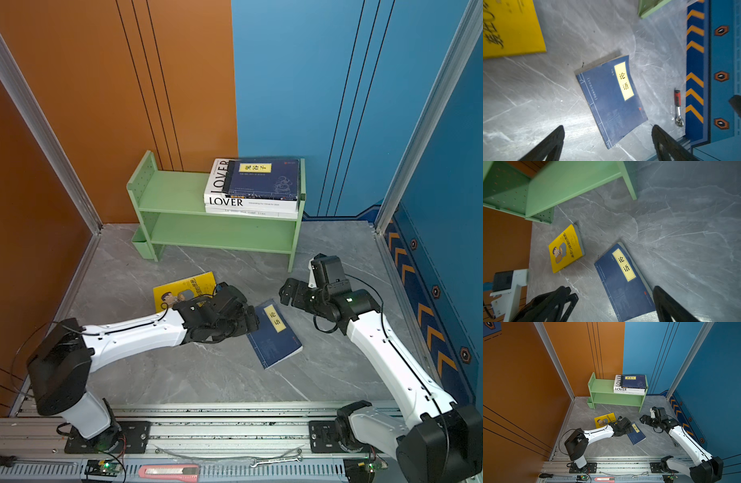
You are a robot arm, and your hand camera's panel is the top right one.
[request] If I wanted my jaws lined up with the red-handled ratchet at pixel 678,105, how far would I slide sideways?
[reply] 12.0 inches right.
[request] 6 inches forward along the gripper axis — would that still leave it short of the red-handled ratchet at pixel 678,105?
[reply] Yes.
